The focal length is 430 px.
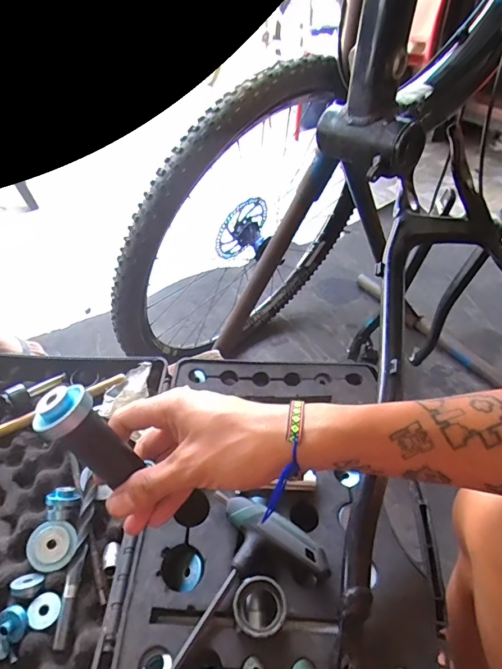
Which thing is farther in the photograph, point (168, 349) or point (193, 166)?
point (168, 349)

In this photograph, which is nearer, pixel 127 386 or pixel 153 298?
pixel 127 386

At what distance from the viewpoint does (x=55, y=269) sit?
1.451m

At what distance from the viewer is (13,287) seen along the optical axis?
4.532 ft

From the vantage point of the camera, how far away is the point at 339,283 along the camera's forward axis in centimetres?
135.1

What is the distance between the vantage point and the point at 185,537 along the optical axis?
38.1cm

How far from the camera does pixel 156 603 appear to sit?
0.344 m

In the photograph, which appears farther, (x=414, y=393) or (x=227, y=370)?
(x=414, y=393)

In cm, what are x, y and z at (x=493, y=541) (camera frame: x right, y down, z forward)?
(17.2, 14.7, 30.4)

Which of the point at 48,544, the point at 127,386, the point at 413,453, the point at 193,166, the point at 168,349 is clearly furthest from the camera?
the point at 168,349

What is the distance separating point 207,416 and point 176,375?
241 millimetres

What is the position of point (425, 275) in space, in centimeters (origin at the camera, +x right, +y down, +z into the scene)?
(59.9, -20.4, 147.0)

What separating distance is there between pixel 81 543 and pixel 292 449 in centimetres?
25.0

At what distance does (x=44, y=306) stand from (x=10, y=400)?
0.920m

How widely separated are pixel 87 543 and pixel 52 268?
4.136 feet

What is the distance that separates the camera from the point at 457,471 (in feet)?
0.854

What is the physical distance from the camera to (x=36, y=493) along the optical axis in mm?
430

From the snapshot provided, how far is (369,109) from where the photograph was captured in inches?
15.34

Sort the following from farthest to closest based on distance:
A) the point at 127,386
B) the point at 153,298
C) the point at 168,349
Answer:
1. the point at 153,298
2. the point at 168,349
3. the point at 127,386

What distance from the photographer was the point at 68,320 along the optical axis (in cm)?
127.1

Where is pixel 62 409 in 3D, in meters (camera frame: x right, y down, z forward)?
(-0.117, 0.047, 0.267)

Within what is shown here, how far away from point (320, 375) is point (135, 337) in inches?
15.35

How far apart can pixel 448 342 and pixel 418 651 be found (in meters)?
0.931
